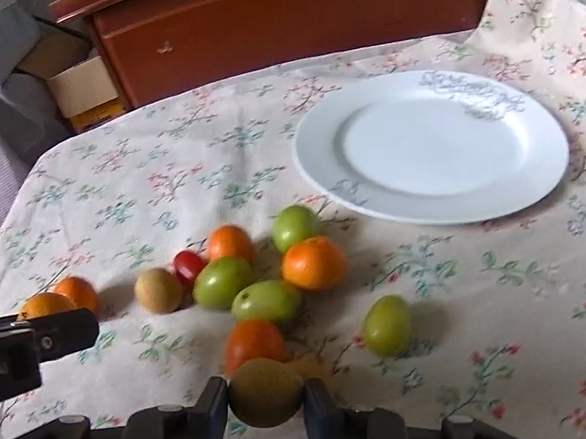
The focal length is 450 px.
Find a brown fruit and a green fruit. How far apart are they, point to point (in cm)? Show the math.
Brown fruit: pixel (264, 387), depth: about 14.0 cm
Green fruit: pixel (388, 316), depth: about 20.1 cm
Gap in the image plane: about 6.0 cm
Depth gap = 20.1 - 14.0 = 6.1 cm
Total distance = sqrt(gap in the image plane^2 + depth gap^2) = sqrt(6.0^2 + 6.1^2) = 8.6 cm
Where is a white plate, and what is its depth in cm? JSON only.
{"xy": [438, 148], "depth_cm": 29.9}
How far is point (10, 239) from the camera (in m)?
0.385
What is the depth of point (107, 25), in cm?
39.2
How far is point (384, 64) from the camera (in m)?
0.415
